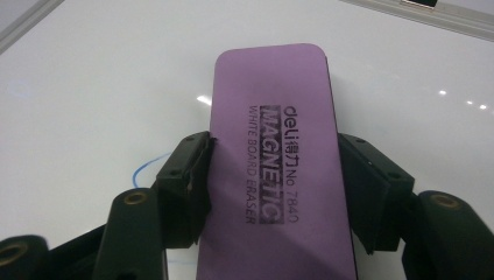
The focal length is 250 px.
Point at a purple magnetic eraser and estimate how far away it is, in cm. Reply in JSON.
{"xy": [275, 237], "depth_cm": 7.4}
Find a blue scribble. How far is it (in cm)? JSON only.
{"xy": [134, 180], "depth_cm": 12.9}
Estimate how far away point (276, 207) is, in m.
0.078
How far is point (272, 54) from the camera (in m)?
0.099
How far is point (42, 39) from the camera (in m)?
0.184
